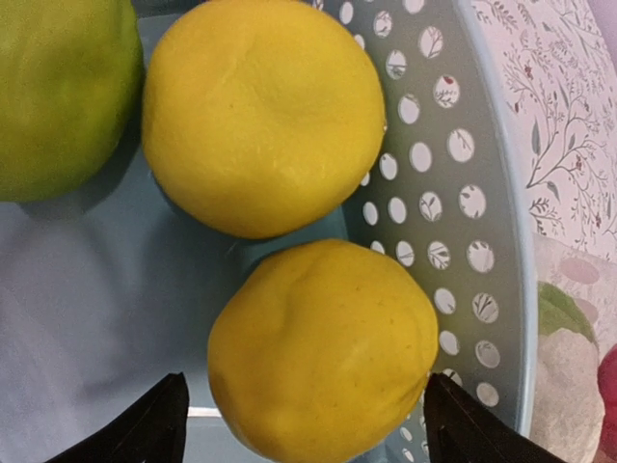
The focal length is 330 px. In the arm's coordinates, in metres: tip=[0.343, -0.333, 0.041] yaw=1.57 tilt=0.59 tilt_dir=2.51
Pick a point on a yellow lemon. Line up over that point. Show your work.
Yellow lemon: pixel (323, 329)
Going straight down, the gripper lands at: (306, 393)
Offset right in the picture: about -0.003 m
Offset up in the picture: about 0.028 m
Picture right, in the arm's axes = (cos(yaw), sin(yaw)) = (cos(1.57), sin(1.57)) = (0.001, 1.000)
Picture up, in the arm's axes = (-sin(yaw), cos(yaw)) = (-1.000, 0.001)
Move = offset right * picture right + offset up * picture up = -0.003 * (0.001, 1.000) + 0.028 * (-1.000, 0.001) = (-0.028, -0.003) m
Goal = tip + move = (0.343, -0.333) + (-0.028, -0.003) = (0.315, -0.336) m
Length of the move = sqrt((-0.028)^2 + (-0.003)^2) = 0.028 m
Lined up to begin with (within 0.02 m)? 0.028 >= 0.02, so no
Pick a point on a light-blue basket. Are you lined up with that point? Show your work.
Light-blue basket: pixel (453, 193)
Going straight down, the gripper lands at: (306, 393)
Offset right in the picture: about 0.033 m
Offset up in the picture: about 0.061 m
Picture right, in the arm's axes = (cos(yaw), sin(yaw)) = (cos(1.57), sin(1.57)) = (0.001, 1.000)
Picture up, in the arm's axes = (-sin(yaw), cos(yaw)) = (-1.000, 0.001)
Move = offset right * picture right + offset up * picture up = 0.033 * (0.001, 1.000) + 0.061 * (-1.000, 0.001) = (-0.061, 0.033) m
Goal = tip + move = (0.343, -0.333) + (-0.061, 0.033) = (0.282, -0.300) m
Length of the move = sqrt((-0.061)^2 + 0.033^2) = 0.069 m
Lined up (within 0.02 m)? 0.069 >= 0.02, so no
